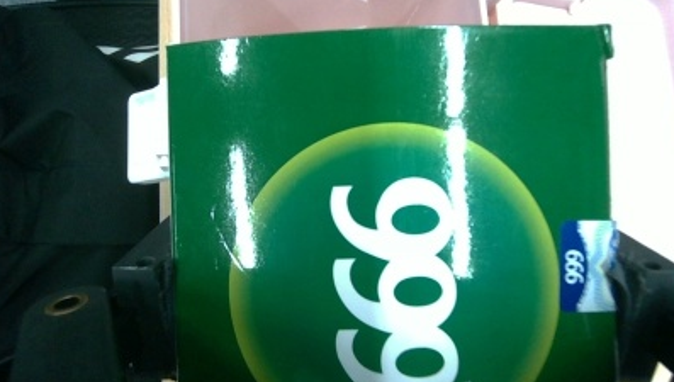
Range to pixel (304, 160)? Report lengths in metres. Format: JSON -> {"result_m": 0.066}
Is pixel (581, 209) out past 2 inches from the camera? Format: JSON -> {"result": true}
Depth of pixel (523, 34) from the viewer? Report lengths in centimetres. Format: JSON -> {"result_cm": 6.3}
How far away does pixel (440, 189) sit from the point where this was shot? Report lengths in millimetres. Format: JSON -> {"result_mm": 65}
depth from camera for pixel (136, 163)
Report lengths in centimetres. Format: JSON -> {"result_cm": 17.6}
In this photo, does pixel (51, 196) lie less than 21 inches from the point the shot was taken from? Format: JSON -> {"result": true}
